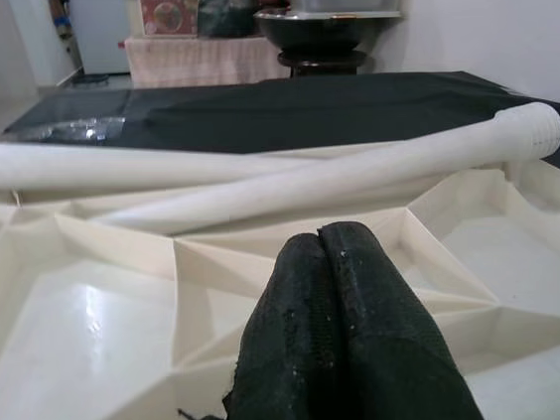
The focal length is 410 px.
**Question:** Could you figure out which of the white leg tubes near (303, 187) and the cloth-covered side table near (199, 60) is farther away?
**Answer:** the cloth-covered side table

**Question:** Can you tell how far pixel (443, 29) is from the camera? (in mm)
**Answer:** 884 millimeters

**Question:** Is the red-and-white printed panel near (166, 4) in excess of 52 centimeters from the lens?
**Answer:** yes

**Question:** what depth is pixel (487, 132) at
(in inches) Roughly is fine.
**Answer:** 13 inches

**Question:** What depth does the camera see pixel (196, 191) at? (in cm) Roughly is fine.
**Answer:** 30 centimeters

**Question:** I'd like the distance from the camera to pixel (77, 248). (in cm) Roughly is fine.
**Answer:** 28 centimeters

